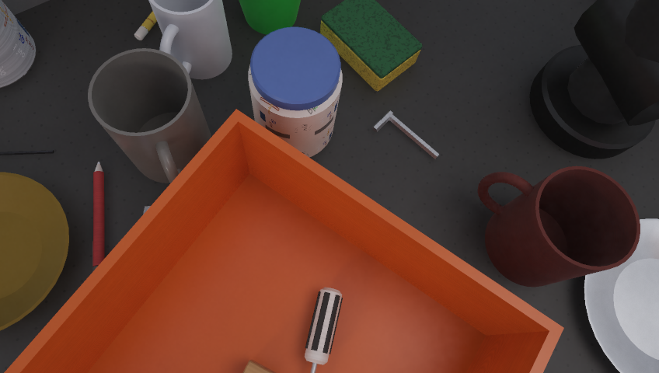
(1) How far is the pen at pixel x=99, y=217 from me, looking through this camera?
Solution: 0.45 m
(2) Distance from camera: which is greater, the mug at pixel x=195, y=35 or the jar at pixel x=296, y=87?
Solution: the mug
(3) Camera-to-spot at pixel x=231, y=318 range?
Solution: 0.43 m
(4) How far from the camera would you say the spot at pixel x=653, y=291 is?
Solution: 0.47 m
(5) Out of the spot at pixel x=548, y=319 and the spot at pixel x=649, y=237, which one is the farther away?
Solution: the spot at pixel x=649, y=237
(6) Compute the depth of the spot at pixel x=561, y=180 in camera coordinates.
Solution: 0.42 m
